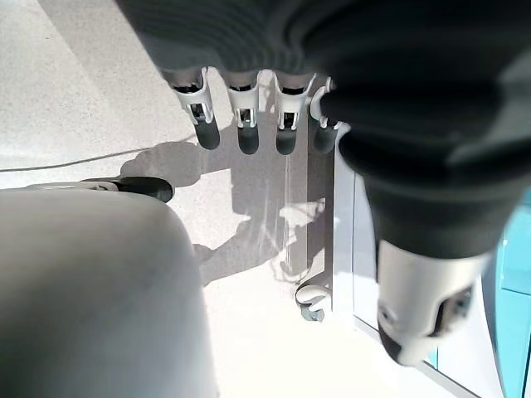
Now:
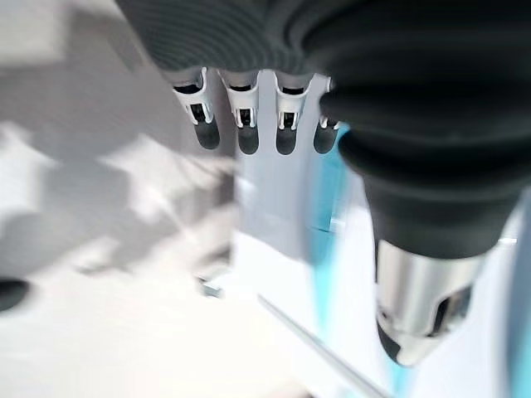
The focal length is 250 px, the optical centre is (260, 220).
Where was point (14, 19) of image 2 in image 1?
[182, 120]
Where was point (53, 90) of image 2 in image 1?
[203, 164]
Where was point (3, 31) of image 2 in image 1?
[176, 129]
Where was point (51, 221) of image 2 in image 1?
[198, 256]
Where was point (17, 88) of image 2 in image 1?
[183, 165]
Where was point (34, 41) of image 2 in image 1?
[193, 133]
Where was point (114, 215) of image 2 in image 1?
[237, 249]
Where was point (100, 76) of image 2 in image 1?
[232, 150]
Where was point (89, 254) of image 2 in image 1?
[220, 280]
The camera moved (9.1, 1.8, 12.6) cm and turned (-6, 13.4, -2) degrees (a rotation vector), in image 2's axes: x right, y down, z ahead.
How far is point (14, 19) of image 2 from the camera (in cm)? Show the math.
Same point in image 1: (182, 120)
Lens distortion: small
Corrected for the turn = (182, 120) rotated by (6, -13.4, 2) degrees = (110, 70)
Parallax in x = 110 - 14 = 96 px
Pixels from centre = 110 - 260 = -150 px
Depth = (focal length * move right - pixels from centre * move ahead) / parallax = (250 * 9.1 - (-150) * 12.6) / 96 = (2275 - (-1890)) / 96 = 4165 / 96 = 43.4 cm
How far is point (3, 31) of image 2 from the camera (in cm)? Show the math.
Same point in image 1: (176, 129)
Lens distortion: small
Corrected for the turn = (176, 129) rotated by (6, -13.4, 2) degrees = (102, 80)
Parallax in x = 102 - 3 = 99 px
Pixels from centre = 102 - 260 = -158 px
Depth = (focal length * move right - pixels from centre * move ahead) / parallax = (250 * 9.1 - (-158) * 12.6) / 99 = (2275 - (-1990.8)) / 99 = 4265.8 / 99 = 43.1 cm
